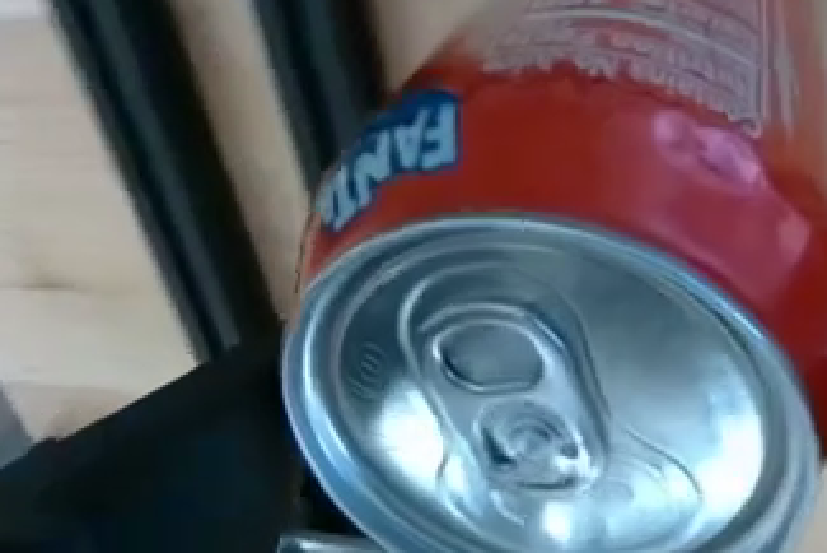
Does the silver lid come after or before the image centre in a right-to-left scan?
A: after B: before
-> B: before
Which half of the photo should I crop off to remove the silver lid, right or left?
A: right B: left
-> A: right
